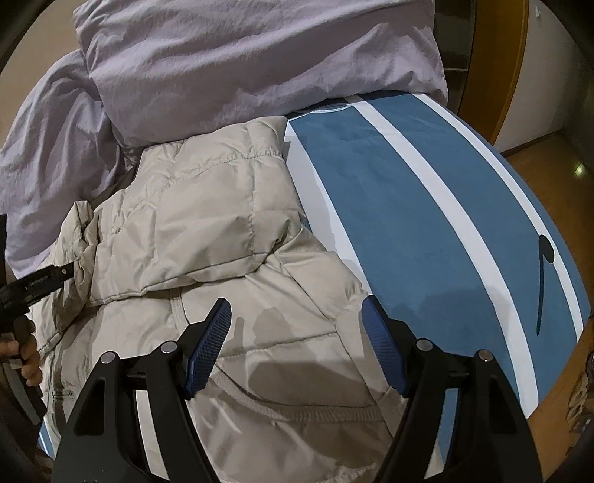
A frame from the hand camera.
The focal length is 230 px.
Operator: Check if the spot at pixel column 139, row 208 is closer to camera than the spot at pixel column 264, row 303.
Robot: No.
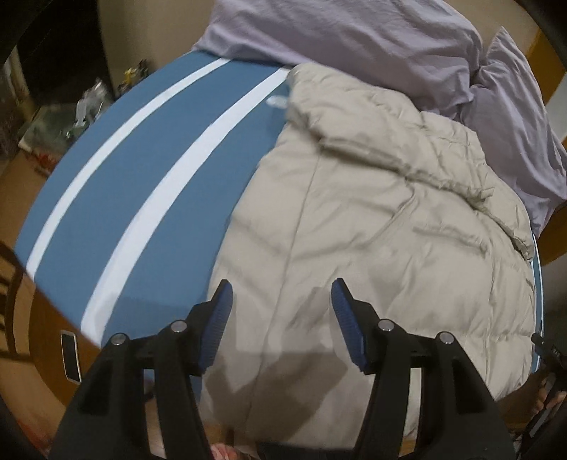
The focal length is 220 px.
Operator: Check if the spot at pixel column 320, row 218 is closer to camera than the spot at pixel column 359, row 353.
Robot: No.
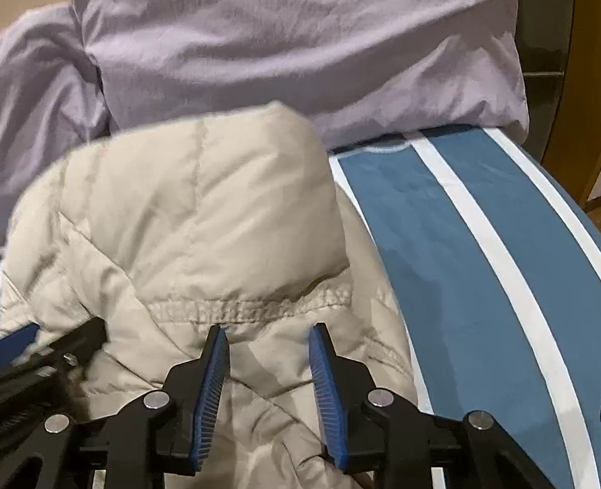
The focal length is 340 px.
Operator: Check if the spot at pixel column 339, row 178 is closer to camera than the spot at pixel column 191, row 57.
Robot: No.
